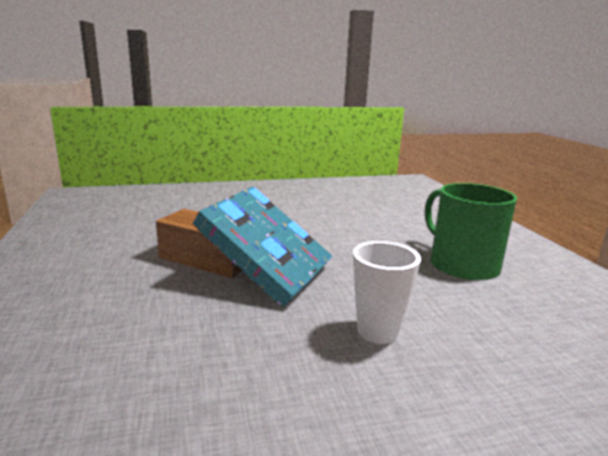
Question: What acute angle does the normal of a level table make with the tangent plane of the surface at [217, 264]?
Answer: 0 deg

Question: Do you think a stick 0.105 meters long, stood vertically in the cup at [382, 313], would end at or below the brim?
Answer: no

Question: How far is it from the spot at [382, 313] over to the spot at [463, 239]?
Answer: 0.179 meters

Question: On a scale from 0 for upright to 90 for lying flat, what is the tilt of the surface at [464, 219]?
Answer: 0 deg

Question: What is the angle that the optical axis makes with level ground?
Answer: 22 deg

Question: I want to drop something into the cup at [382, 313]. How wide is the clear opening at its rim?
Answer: 0.050 meters

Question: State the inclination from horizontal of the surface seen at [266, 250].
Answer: 32 deg

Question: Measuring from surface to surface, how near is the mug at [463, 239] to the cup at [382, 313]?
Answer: 0.130 meters

